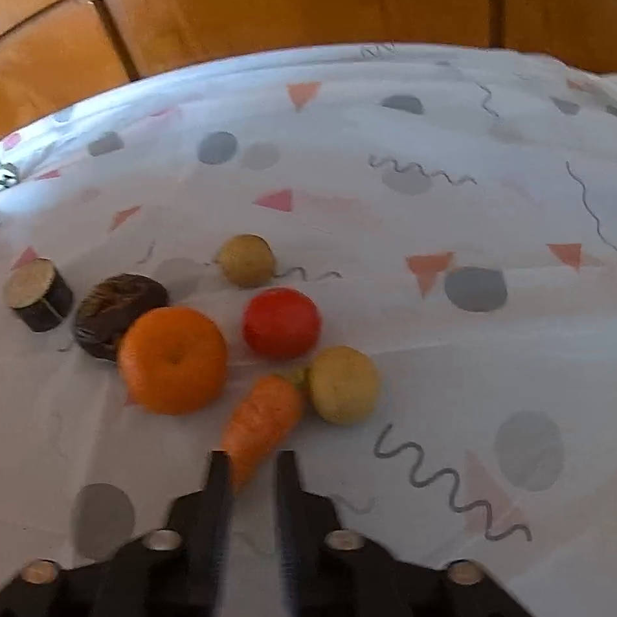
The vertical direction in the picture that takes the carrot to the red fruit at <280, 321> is up.
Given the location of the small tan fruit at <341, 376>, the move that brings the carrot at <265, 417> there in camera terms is 1.0 in to the right, 0.5 in up and 0.0 in back.
